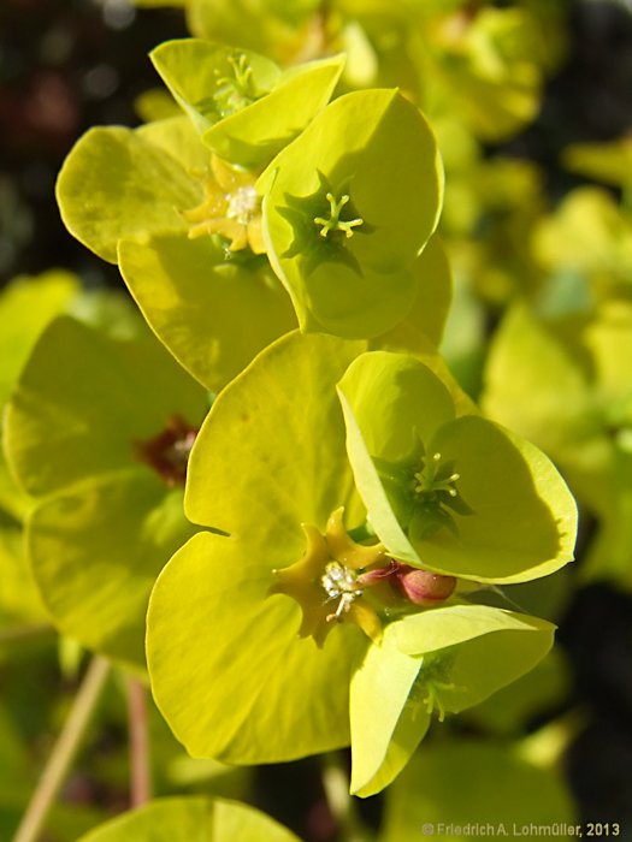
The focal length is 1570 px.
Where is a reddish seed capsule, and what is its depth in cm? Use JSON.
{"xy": [424, 585], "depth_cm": 7.2}
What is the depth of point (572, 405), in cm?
10.7
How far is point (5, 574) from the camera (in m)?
0.110
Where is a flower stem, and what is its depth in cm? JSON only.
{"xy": [139, 743], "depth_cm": 10.3}
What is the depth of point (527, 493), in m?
0.074
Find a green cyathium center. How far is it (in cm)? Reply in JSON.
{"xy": [323, 226], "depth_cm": 7.6}
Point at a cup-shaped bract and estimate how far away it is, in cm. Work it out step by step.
Pixel: (163, 249)
Edge pixels: (95, 129), (252, 357)
Size in the image = √((252 − 95)² + (357 − 129)²) = 277 px
Actual size ≈ 1.4 cm
Distance from the camera = focal length × actual size / size in the image = 1570 × 1.4 / 277 = 7.9 cm
